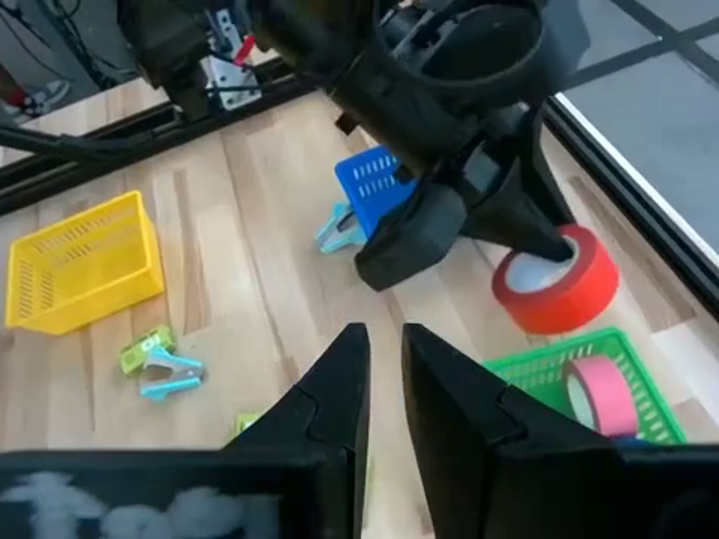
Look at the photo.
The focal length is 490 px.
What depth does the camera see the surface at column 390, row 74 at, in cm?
21.6 cm

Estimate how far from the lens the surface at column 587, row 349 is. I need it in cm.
35.9 cm

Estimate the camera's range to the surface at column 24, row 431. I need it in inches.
18.0 in

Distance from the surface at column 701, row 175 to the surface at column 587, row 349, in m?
1.510 m

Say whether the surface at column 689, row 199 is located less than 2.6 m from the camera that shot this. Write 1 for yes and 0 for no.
1

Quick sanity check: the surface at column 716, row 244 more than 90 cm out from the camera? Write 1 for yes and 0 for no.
1

